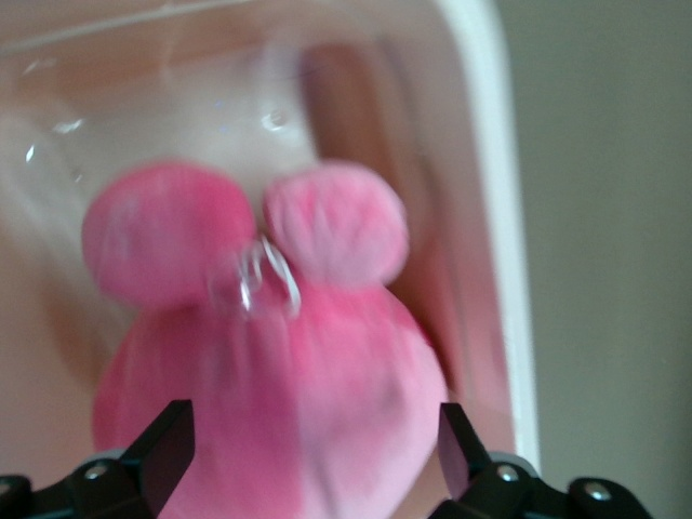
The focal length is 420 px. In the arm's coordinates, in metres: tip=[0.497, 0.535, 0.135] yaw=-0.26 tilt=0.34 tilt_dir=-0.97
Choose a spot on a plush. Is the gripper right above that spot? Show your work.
Plush: at (271, 358)
Going straight down, the gripper lands at: (311, 383)
Offset right in the picture ~ -0.015 m
Offset up in the picture ~ 0.009 m
Picture right, in the arm's axes = (cos(yaw), sin(yaw)) = (cos(-0.26), sin(-0.26)) = (0.966, -0.257)
Picture up, in the arm's axes = (-sin(yaw), cos(yaw)) = (0.257, 0.966)
Move = offset right * picture right + offset up * picture up = -0.015 * (0.966, -0.257) + 0.009 * (0.257, 0.966) = (-0.012, 0.013) m
New position = tip + move = (0.497, 0.535) + (-0.012, 0.013) = (0.485, 0.548) m
Length of the move = sqrt((-0.012)**2 + 0.013**2) = 0.018 m
Lined up (within 0.02 m)? 0.018 < 0.02, so yes
